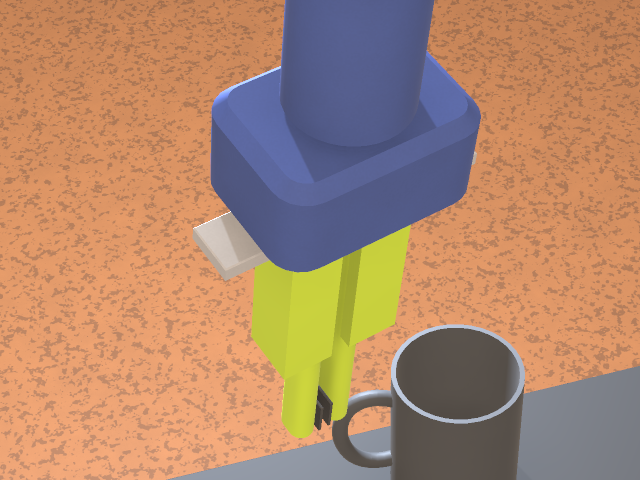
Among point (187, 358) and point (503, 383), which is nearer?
point (503, 383)

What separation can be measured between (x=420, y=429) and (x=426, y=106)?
0.518 meters

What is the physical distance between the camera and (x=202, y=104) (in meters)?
2.357

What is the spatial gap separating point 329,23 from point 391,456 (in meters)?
0.636

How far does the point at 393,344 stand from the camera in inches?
79.40

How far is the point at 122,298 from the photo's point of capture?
208.4cm

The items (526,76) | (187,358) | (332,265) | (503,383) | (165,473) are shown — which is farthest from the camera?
(526,76)

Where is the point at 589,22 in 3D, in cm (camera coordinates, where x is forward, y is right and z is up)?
(247.4, 39.1, 31.6)

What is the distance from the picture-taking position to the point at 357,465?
107.1cm

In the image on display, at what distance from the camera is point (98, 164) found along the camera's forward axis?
7.445 feet

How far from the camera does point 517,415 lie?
1022 mm

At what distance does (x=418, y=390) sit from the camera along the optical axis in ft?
3.547

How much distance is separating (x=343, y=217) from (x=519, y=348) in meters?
1.522

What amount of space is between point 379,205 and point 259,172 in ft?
0.129

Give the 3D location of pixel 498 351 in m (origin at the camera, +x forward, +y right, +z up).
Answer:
(1.050, 0.110, -0.069)

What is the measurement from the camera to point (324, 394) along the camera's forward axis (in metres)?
0.636

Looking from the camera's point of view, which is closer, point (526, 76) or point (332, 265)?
point (332, 265)

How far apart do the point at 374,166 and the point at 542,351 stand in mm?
1527

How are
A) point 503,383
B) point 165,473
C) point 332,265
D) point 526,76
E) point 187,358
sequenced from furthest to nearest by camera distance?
1. point 526,76
2. point 187,358
3. point 165,473
4. point 503,383
5. point 332,265

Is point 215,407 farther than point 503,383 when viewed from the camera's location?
Yes

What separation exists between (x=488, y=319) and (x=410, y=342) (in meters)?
1.010

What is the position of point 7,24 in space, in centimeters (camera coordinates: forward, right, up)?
(250.6, -45.9, 31.7)

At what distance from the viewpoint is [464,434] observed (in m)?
1.002
